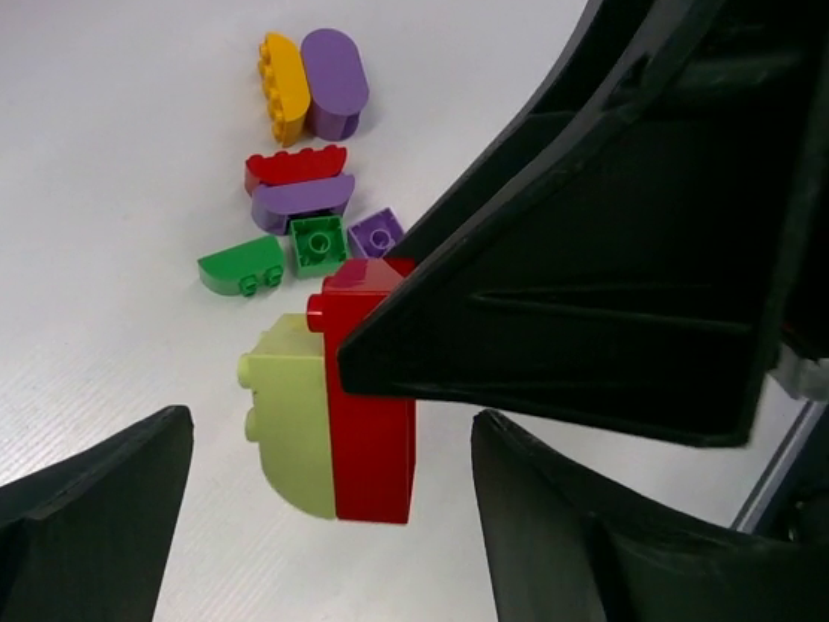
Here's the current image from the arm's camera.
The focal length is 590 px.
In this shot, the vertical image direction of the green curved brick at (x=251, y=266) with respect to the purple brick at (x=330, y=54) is down.
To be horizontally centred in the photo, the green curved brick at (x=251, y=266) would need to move right.
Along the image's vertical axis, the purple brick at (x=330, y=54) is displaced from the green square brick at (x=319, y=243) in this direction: up.
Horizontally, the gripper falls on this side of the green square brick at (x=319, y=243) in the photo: right
